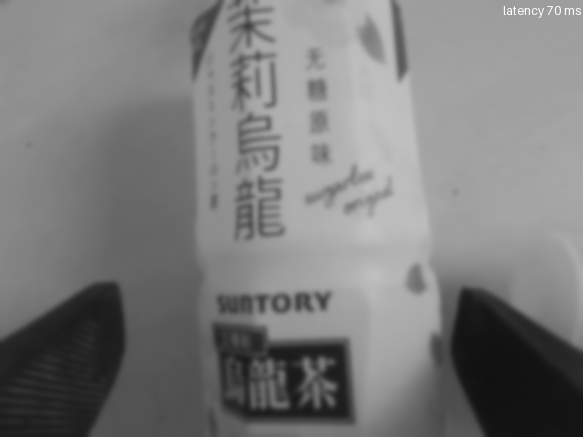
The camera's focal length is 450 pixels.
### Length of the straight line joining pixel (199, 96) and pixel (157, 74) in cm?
6.3 cm

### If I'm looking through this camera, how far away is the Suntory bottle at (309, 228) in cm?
9.7 cm

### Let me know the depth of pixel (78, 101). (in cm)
17.3 cm

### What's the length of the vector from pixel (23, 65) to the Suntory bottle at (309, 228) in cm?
14.7 cm

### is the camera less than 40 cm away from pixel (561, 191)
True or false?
True

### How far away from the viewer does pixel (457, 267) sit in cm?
15.5 cm

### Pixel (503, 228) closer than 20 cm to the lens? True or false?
True

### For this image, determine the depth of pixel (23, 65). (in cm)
17.7 cm

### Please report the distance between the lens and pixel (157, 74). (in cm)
17.2 cm

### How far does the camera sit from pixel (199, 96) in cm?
11.9 cm

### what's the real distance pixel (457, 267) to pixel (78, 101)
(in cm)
15.2 cm

